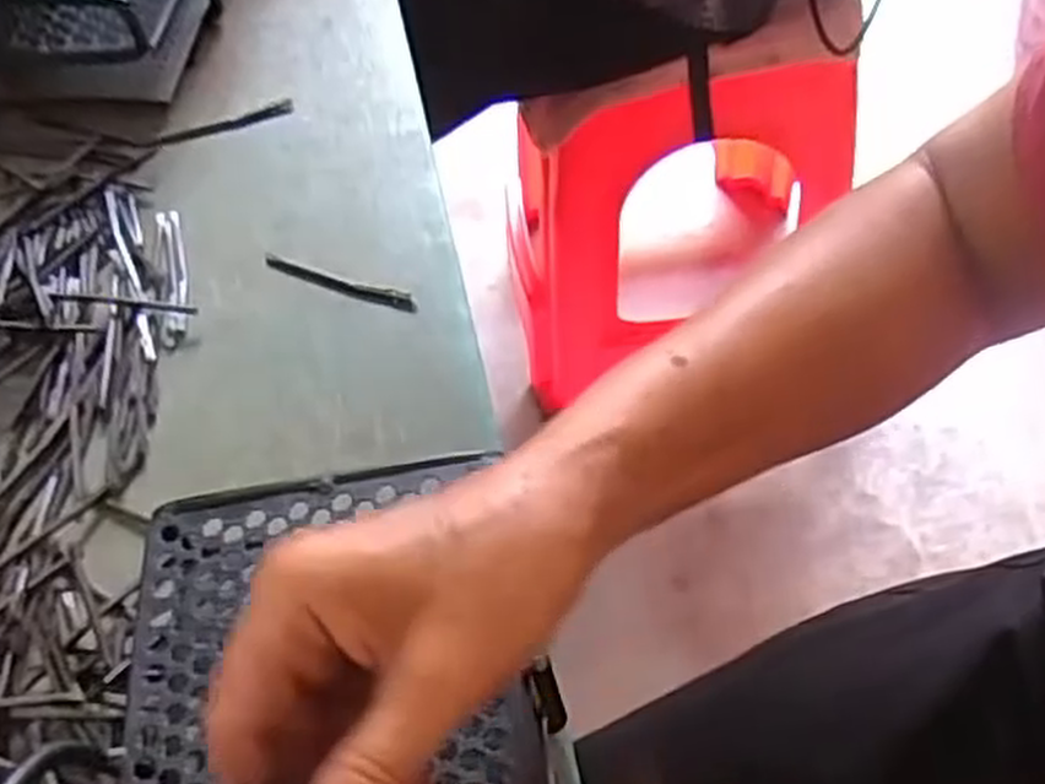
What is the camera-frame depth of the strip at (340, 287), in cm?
54.5
